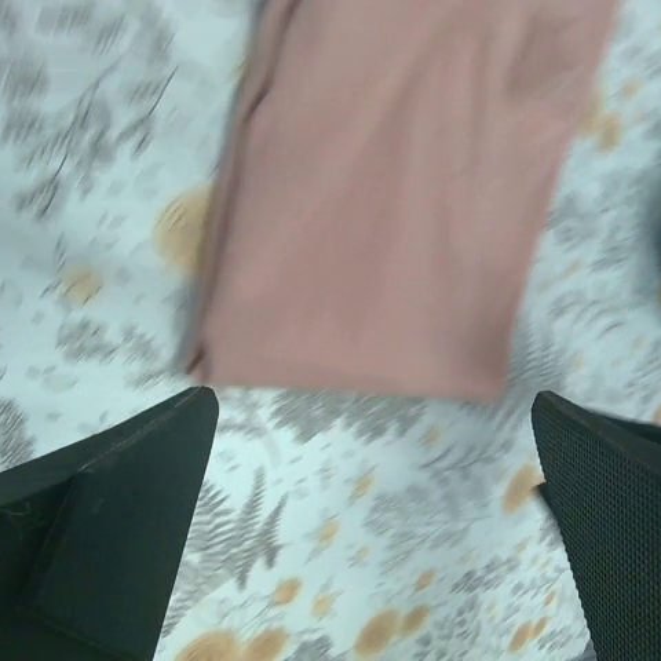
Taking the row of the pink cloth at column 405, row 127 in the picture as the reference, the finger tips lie below it.
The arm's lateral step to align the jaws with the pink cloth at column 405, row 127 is 0.016 m right.
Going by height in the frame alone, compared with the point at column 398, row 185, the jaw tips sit lower.
